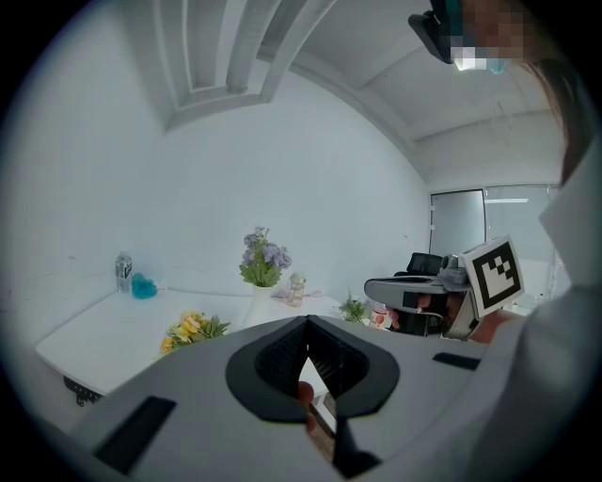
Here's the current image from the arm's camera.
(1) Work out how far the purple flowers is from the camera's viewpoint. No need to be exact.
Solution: approx. 14 inches
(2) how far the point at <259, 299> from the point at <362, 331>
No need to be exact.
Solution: approx. 13 inches
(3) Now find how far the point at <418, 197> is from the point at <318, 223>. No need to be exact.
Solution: approx. 72 inches
